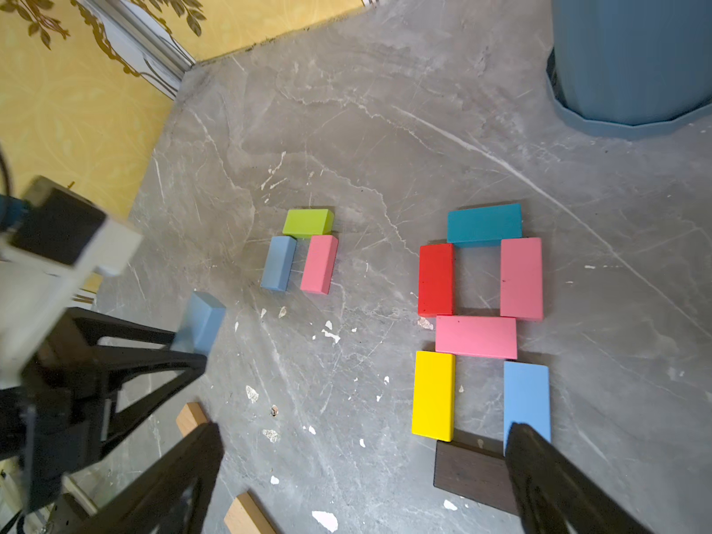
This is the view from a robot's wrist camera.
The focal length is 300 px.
the spot at pixel <392, 105> observed depth ... 36.2 cm
true distance the spot at pixel <392, 105> to the spot at pixel <248, 203> ... 22.8 cm
distance camera to the spot at pixel <33, 202> ... 13.1 cm
sensor-to-spot at pixel <227, 338> distance ... 37.1 cm
Distance (the spot at pixel <227, 338>, the spot at pixel <33, 202>) ... 26.4 cm
estimated depth of the spot at pixel <144, 482> ... 6.9 cm
the spot at pixel <248, 203> observed depth ... 42.8 cm
